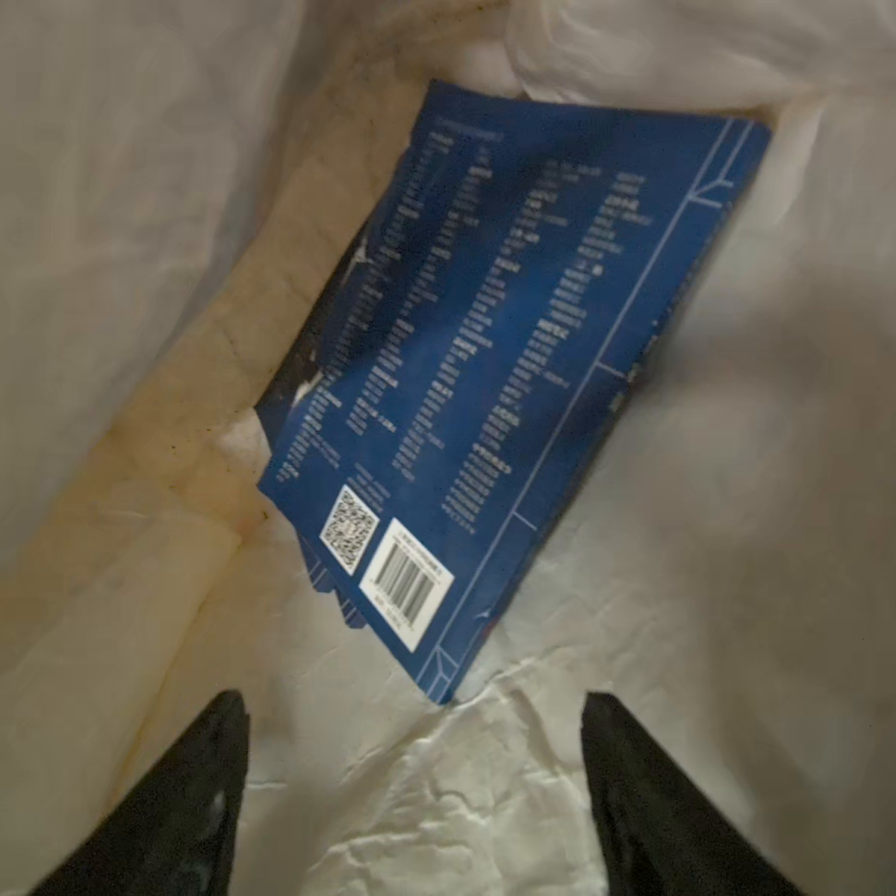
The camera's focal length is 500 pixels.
**Question:** If the gripper moves 200 millimetres in the direction it points, is it still short of the blue cover @ [549, 216], or not?
**Answer:** no

**Question:** Do we move right or left to line up with the blue cover @ [549, 216]?
**Answer:** right

**Question:** Teleop check: in the wrist view, should I jog up or down to line up with the blue cover @ [549, 216], and how far? A rough figure will do.
**Answer:** 75 millimetres up

